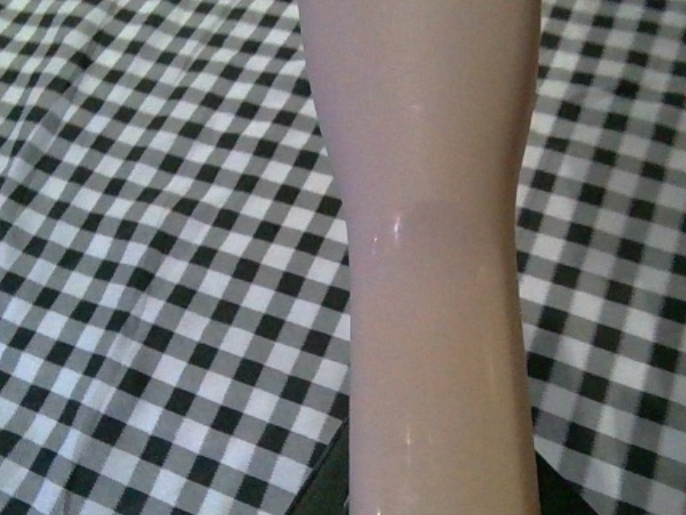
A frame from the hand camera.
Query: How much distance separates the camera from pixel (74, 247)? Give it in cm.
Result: 29.6 cm
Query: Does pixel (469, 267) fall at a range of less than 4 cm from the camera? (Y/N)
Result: N
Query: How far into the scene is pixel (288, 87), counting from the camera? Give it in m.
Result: 0.324 m
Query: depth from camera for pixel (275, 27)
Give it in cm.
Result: 34.9 cm
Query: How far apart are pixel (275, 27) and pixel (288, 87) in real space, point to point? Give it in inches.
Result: 1.8 in
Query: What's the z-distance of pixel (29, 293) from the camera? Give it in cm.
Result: 28.6 cm
